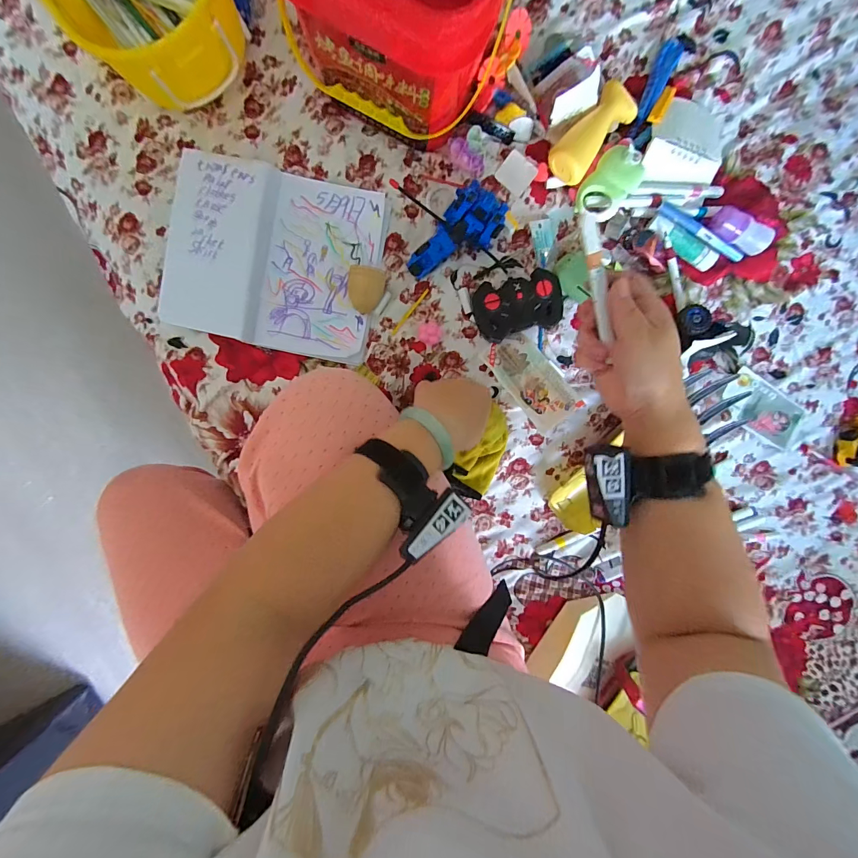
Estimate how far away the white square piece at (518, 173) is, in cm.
47.6
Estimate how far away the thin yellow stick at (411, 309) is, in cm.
48.7
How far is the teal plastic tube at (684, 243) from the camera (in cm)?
48.6
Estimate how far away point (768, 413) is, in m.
0.513
